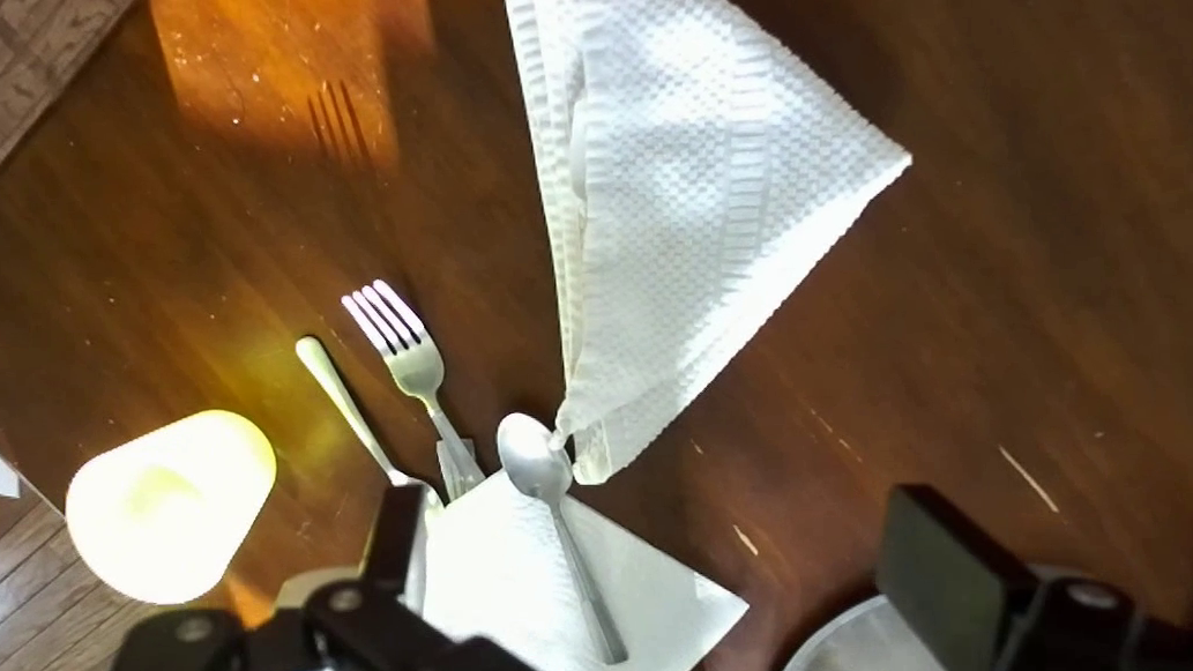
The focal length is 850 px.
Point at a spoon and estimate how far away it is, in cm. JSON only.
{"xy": [534, 460], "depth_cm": 42.9}
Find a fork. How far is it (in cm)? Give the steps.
Position in the image: (390, 325)
Opposite edges: (367, 285), (477, 483)
Size in the image = sqrt((477 - 367)^2 + (483 - 285)^2) = 227 px
Real size ≈ 11.5 cm
Distance from the camera = focal length * real size / size in the image = 850 * 11.5 / 227 = 43.1 cm
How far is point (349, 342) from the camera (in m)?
0.428
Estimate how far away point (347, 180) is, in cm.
39.7
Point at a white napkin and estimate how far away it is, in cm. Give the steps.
Position in the image: (714, 165)
Opposite edges: (551, 241), (865, 204)
Size in the image = sqrt((865 - 551)^2 + (241 - 204)^2) = 316 px
Real size ≈ 13.3 cm
Distance from the camera = focal length * real size / size in the image = 850 * 13.3 / 316 = 35.8 cm
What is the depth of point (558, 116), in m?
0.358
